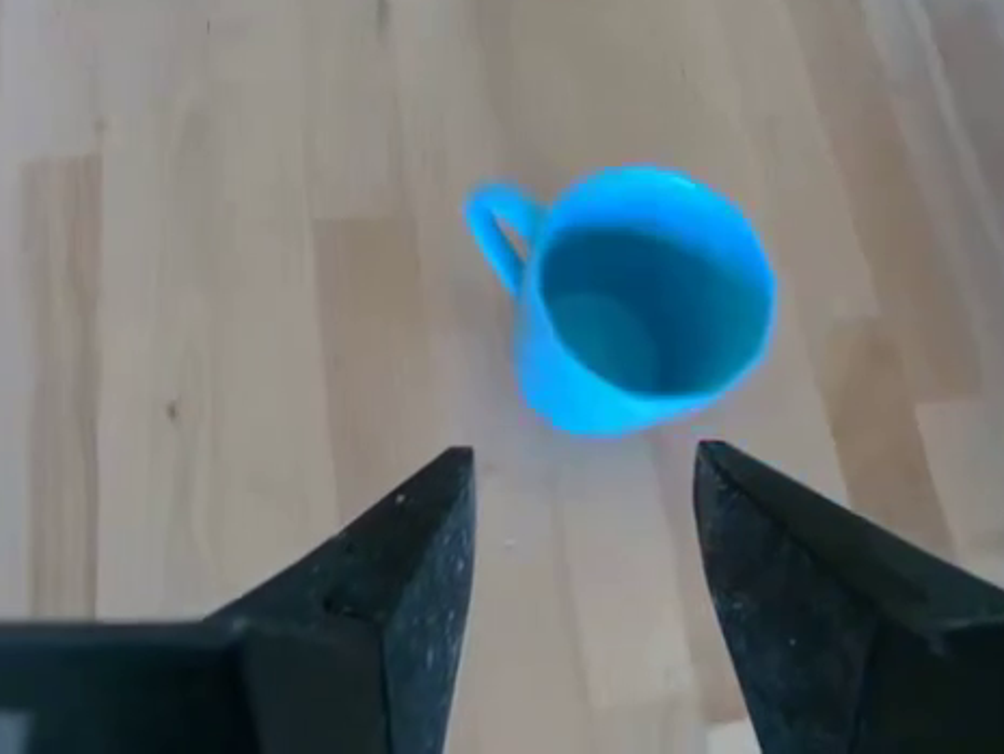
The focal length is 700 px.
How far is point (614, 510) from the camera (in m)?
0.314
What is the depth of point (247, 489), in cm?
29.3
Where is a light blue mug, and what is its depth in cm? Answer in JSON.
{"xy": [644, 286], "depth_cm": 31.8}
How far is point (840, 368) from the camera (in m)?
0.353
